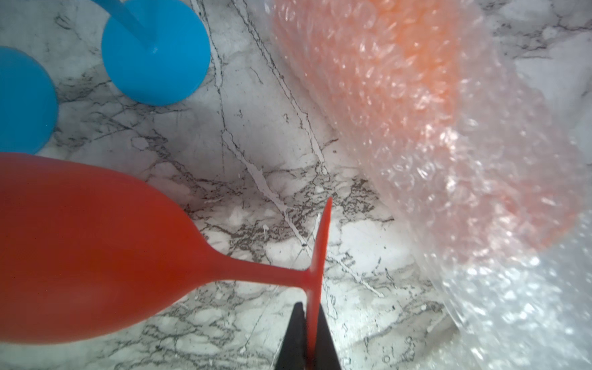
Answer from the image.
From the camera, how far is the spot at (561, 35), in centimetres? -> 17.8
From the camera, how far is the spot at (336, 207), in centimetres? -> 17.1
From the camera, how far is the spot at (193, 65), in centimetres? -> 16.4
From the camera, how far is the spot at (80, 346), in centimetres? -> 16.2
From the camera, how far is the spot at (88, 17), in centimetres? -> 16.2
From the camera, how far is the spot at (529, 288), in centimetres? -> 9.6
